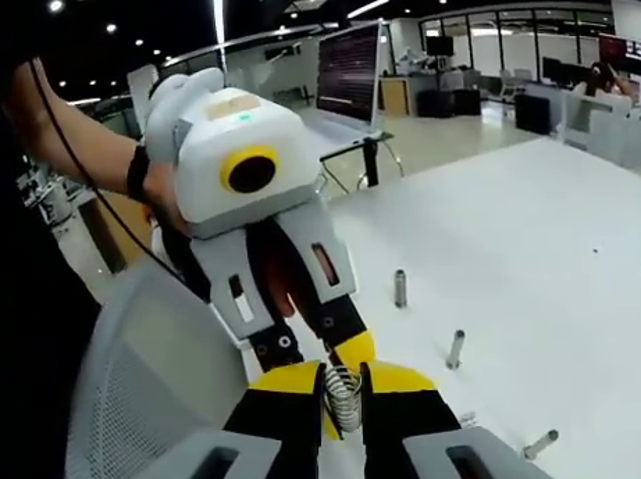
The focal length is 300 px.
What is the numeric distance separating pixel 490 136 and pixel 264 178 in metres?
4.195

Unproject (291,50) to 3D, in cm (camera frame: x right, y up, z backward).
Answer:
(-67.5, 402.6, -534.2)

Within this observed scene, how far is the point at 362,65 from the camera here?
54.5 centimetres

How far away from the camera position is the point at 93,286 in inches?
78.02

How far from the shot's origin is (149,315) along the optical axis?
28.3cm

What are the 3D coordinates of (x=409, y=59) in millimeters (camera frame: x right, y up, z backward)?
(1640, 3421, -4626)

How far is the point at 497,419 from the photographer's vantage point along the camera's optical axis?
0.707ft

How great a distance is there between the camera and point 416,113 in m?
4.639

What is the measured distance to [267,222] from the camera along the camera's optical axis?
0.167m

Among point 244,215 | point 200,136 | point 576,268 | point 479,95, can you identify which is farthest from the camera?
point 479,95

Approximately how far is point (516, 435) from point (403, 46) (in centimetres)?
660.6

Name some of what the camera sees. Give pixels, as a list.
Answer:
- spring (342, 399)

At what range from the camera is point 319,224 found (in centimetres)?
16.9

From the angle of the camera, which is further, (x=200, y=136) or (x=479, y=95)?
(x=479, y=95)

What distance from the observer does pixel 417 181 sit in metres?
0.704

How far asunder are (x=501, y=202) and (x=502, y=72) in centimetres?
538.2

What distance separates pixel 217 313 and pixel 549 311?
39.6 centimetres

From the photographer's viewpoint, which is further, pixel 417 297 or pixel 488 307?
pixel 417 297
